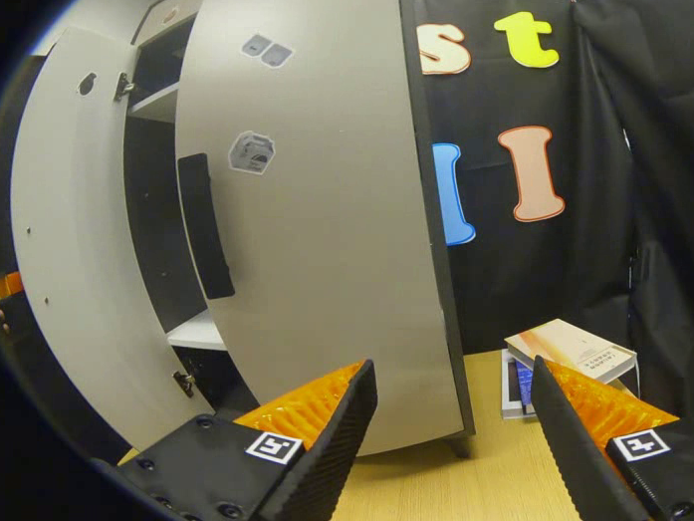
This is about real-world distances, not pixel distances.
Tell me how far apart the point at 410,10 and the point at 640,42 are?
28.72 inches

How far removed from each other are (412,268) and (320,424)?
243 millimetres

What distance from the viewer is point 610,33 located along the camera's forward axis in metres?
0.441

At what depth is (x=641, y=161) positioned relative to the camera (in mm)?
544

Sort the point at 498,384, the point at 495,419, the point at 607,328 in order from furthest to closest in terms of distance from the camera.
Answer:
the point at 607,328 → the point at 498,384 → the point at 495,419

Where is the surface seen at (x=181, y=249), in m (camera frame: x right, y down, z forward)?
(-0.357, -0.016, 0.606)

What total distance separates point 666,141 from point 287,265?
87.9 centimetres

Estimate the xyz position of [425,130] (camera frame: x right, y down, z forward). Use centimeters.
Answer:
(7.3, -15.1, 29.1)

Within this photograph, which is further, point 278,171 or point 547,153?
point 547,153

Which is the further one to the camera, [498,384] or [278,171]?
[498,384]

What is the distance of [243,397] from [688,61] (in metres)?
1.287

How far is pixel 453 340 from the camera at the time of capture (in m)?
0.347

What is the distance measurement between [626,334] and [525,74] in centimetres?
100.1

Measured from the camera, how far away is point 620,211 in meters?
0.654

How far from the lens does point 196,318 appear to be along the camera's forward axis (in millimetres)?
598

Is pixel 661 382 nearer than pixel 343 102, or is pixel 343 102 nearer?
pixel 343 102

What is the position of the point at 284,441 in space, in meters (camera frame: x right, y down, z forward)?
(-0.024, 0.061, 0.081)

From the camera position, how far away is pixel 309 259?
1.001 feet

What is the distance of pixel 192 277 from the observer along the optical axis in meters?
0.633

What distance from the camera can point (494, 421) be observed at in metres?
0.506

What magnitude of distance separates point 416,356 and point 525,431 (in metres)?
0.349

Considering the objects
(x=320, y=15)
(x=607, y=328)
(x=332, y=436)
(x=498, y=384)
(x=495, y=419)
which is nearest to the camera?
(x=332, y=436)

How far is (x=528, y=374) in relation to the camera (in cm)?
55.7
